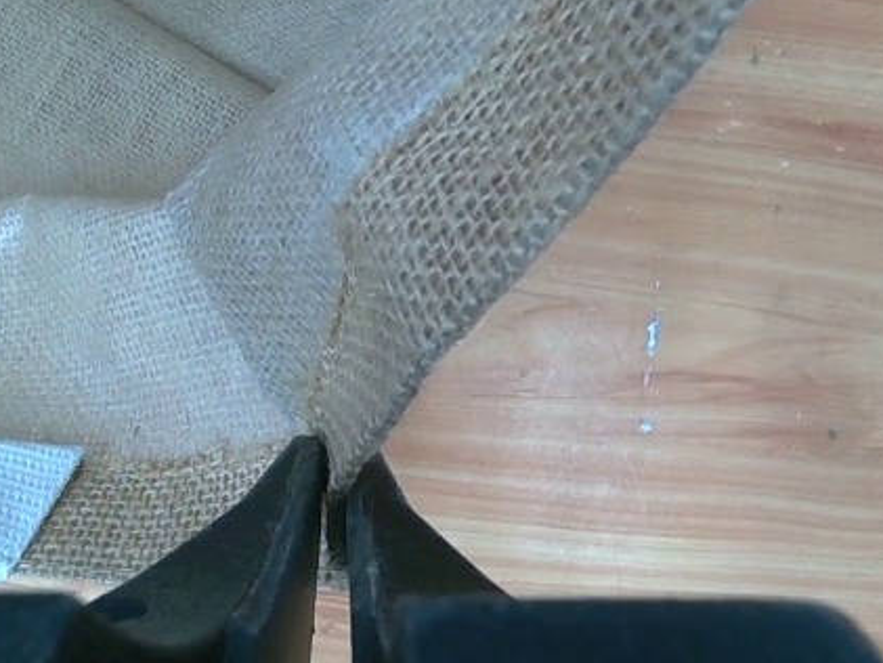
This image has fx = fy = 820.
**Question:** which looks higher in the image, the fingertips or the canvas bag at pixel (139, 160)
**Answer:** In the image, the canvas bag at pixel (139, 160) appears higher than the fingertips.

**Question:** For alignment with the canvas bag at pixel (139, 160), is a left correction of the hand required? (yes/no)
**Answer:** yes

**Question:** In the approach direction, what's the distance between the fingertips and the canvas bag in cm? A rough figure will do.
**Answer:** The forward offset of the canvas bag from the gripper's fingertips along the gripper's axis is 14 cm.

